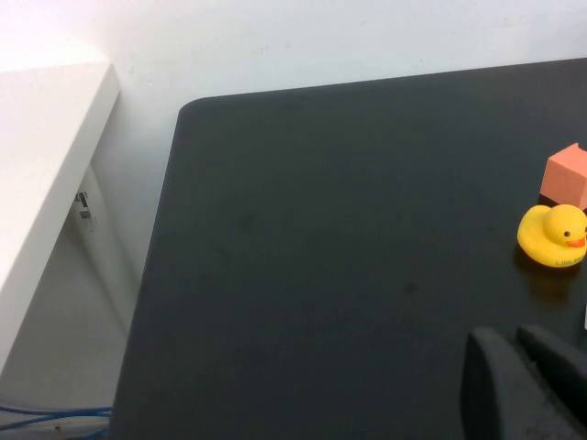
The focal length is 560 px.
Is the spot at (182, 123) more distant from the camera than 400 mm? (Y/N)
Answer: Y
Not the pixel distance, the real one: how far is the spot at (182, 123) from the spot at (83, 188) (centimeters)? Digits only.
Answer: 18.7
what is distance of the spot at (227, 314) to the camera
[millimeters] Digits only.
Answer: 425
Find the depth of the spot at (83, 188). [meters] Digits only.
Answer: 0.760
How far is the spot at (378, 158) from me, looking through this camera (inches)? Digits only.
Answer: 22.8
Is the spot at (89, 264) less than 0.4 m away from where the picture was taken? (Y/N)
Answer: N
